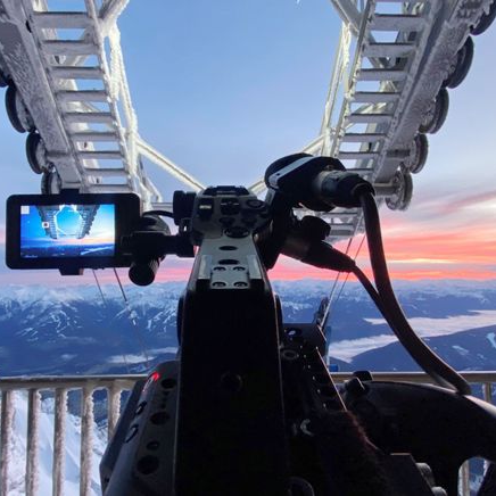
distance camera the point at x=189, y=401 264 millimeters
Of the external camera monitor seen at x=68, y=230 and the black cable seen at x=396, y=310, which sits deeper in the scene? The external camera monitor
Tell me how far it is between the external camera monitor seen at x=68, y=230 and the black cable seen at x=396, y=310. 283 millimeters
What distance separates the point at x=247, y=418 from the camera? 262 millimeters
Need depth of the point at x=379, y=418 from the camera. 350 millimeters
